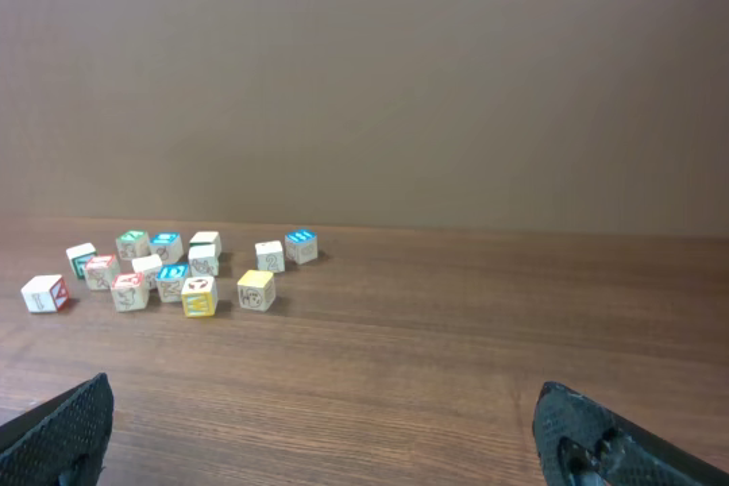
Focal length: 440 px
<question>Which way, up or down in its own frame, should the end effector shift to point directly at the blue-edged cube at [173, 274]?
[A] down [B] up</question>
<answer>A</answer>
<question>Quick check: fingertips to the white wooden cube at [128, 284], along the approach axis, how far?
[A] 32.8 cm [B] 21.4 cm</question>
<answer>A</answer>
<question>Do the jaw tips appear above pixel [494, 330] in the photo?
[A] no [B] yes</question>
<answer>A</answer>
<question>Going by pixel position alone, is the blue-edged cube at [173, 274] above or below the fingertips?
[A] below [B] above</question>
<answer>B</answer>
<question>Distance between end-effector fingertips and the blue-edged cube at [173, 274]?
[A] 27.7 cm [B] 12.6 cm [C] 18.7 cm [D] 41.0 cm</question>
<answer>D</answer>
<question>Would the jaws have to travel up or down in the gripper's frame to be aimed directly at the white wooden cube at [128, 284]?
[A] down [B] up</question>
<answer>A</answer>
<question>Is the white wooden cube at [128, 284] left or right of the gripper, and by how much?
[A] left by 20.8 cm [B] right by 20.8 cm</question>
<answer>A</answer>
